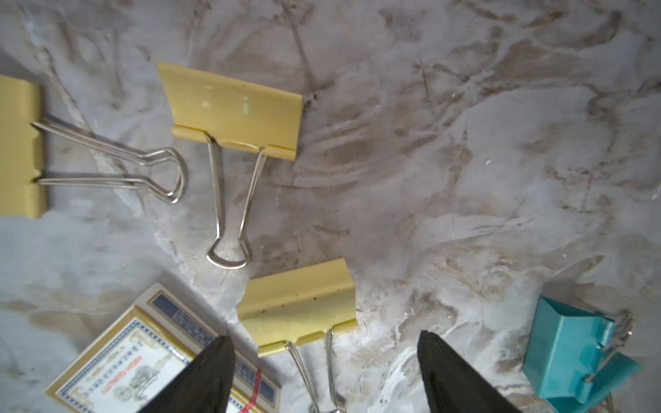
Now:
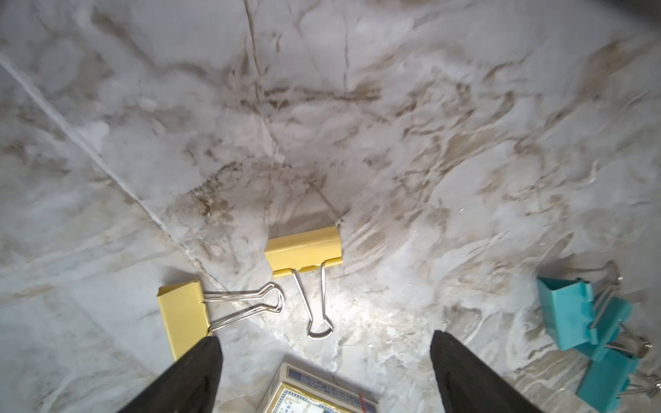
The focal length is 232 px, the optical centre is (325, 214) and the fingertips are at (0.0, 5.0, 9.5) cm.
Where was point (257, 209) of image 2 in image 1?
[181, 7]
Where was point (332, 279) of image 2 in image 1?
[271, 185]
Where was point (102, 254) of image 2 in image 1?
out of view
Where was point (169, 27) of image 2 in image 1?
out of view
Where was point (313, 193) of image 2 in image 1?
[284, 28]
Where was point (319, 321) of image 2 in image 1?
[232, 242]
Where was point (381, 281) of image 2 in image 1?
[342, 218]
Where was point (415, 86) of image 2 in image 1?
out of view
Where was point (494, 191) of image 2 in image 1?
[538, 154]
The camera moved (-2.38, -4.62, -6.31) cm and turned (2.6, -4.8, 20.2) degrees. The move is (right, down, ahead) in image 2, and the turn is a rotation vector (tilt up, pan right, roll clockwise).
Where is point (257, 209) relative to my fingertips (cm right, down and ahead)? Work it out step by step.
In image 1: (181, 7)
Lens distortion: small
Without the rotation = (181, 7) rotated by (-2.6, 4.8, -20.2) degrees = (156, 89)
Parallax in y = 89 - 209 = -120 px
Pixels from centre = 89 - 214 = -125 px
Depth = (focal length * move down - pixels from centre * move ahead) / parallax = (232 * (-4.62) - (-125) * (-6.31)) / (-120) = (-1071.84 - 788.75) / (-120) = -1860.59 / (-120) = 15.5 cm
Right of the camera = (x - centre x) * depth / focal length = (257 - 325) * 15.5 / 232 = -4.5 cm
Down from the camera = (y - centre y) * depth / focal length = (209 - 214) * 15.5 / 232 = -0.3 cm
From the fingertips = (right, down, depth) - fingertips = (-4.5, -0.3, 15.5) - (0.0, 5.0, 9.5) = (-4.5, -5.3, 6.0) cm
Is that point where the fingertips would close? no
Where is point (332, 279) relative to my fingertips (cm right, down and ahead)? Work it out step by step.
In image 1: (271, 185)
Lens distortion: small, but non-square pixels can throw off triangulation
Depth by eye ~ 17.6 cm
Right of the camera ~ 0.5 cm
Down from the camera ~ 4.6 cm
From the fingertips = (right, down, depth) - fingertips = (0.5, 4.6, 17.6) - (0.0, 5.0, 9.5) = (0.5, -0.4, 8.1) cm
Is that point where the fingertips would close? no
